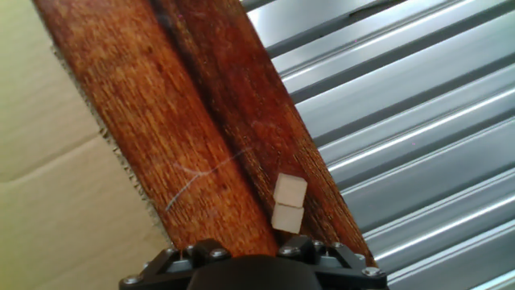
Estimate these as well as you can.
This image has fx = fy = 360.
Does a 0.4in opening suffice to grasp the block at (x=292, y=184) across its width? No
